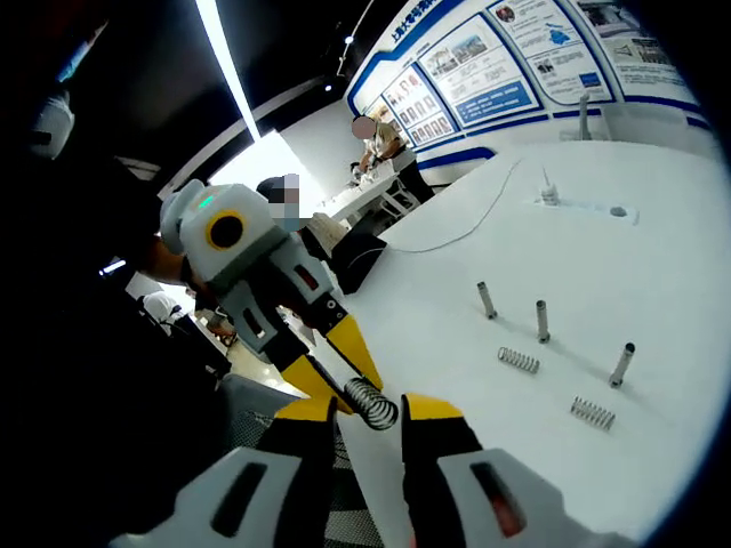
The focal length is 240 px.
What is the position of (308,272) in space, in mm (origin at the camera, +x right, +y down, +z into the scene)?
(-42, -7, 162)

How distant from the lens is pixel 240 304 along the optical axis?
0.15 meters

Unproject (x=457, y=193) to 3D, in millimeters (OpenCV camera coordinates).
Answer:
(302, -310, 753)

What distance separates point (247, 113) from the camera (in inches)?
88.27

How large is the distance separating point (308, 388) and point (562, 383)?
23.5 centimetres

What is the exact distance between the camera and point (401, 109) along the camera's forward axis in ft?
9.56

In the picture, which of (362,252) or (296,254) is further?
(362,252)

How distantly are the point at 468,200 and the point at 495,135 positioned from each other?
2163 millimetres

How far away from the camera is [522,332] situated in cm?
24.7

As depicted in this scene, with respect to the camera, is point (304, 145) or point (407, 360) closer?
point (407, 360)

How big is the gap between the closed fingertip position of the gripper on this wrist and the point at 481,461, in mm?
79

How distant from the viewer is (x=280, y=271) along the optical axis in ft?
0.54

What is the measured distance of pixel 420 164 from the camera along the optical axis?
3661 mm

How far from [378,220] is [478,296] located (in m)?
2.28

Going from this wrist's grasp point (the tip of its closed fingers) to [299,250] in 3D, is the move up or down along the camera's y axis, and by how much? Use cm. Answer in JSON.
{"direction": "up", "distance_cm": 8.5}

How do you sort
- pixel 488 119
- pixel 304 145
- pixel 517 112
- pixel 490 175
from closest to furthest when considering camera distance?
1. pixel 490 175
2. pixel 517 112
3. pixel 488 119
4. pixel 304 145

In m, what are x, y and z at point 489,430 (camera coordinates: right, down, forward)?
(0.117, 0.145, 0.182)

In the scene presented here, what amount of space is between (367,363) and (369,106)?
4.69 meters

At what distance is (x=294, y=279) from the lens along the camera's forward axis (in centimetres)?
16.0

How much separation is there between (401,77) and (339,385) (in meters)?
3.57

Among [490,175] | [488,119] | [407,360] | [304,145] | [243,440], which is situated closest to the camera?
[243,440]

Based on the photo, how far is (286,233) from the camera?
0.547 ft

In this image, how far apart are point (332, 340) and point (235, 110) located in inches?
164.52

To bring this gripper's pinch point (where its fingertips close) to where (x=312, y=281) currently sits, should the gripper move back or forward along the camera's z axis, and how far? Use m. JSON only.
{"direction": "forward", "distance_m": 0.035}

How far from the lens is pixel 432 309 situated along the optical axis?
382mm

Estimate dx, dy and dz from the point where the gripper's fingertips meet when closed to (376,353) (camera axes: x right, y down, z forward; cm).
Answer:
(0.6, 5.1, 25.0)
